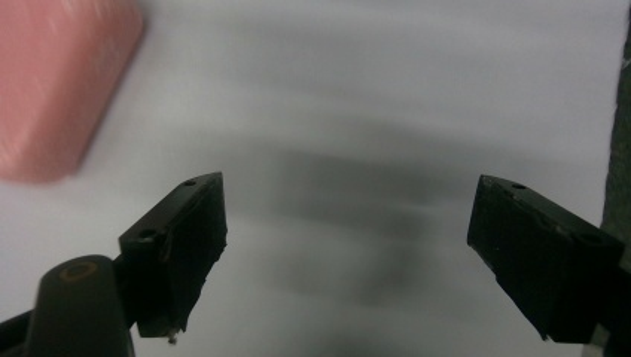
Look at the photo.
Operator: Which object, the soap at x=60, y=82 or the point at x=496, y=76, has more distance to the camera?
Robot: the point at x=496, y=76
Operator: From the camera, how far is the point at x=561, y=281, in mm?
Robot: approx. 65 mm
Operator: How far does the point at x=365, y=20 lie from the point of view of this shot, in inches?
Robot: approx. 5.3 in
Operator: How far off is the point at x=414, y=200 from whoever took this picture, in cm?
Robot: approx. 13.2 cm
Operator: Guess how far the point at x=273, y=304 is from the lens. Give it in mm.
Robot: approx. 133 mm
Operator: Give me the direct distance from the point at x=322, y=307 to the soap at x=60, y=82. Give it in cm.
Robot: approx. 12.4 cm
